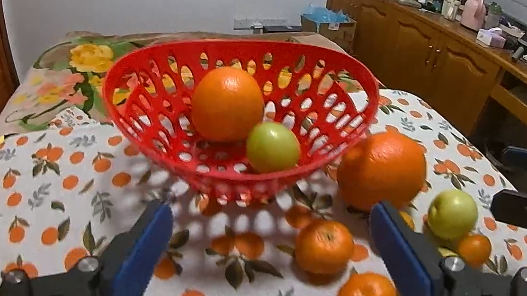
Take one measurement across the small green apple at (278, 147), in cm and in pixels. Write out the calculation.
True size ≈ 4.6 cm
Endpoints: (246, 147), (300, 147)
Apparent size = 300 − 246 = 54 px
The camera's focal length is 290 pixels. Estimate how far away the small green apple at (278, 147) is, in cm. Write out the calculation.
Distance = focal length × true size ÷ apparent size = 290 × 4.6 ÷ 54 = 24.7 cm
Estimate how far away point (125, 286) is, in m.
0.067
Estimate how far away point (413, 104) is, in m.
0.445
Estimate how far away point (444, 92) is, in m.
1.304
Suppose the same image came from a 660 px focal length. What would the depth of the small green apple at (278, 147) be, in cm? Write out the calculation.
Distance = focal length × true size ÷ apparent size = 660 × 4.6 ÷ 54 = 56.2 cm
